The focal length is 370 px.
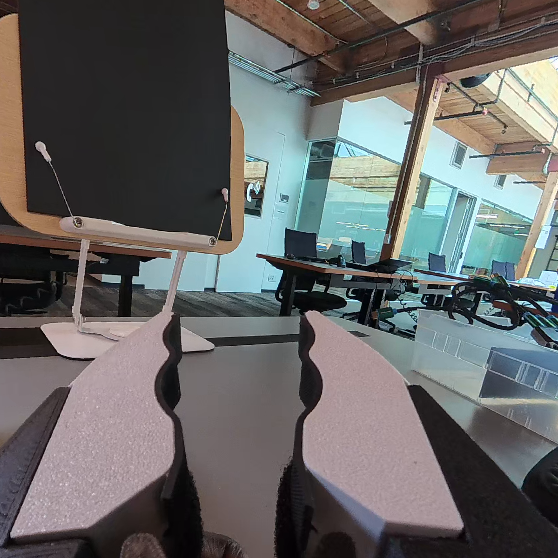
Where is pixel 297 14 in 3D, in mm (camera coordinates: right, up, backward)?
(161, 2989, -5086)

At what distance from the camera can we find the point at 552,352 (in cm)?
45.2

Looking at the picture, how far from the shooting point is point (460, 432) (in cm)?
7.9

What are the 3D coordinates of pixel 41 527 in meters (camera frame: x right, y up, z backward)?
(-0.039, -0.041, -0.052)

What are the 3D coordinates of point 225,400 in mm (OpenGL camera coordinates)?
(-59, -136, -386)

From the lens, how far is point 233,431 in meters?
0.324

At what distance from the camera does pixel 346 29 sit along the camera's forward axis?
5.326 metres

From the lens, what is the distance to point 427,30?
15.405 ft

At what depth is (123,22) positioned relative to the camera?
529 millimetres

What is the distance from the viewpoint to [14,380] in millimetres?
342

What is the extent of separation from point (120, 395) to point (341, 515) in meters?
0.055

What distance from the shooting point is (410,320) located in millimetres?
5046

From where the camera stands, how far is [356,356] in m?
0.102
